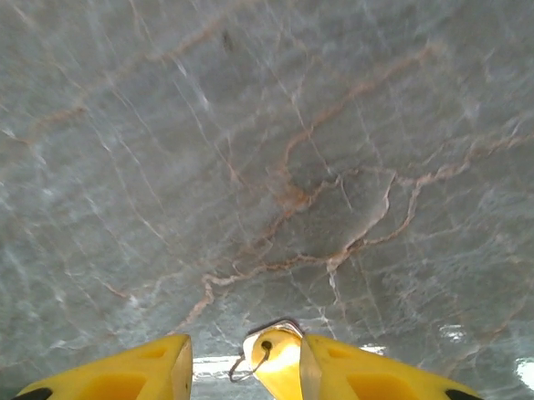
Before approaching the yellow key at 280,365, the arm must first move 0.013 metres right and 0.035 metres down.
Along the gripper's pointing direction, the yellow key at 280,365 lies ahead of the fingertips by 0.026 metres.
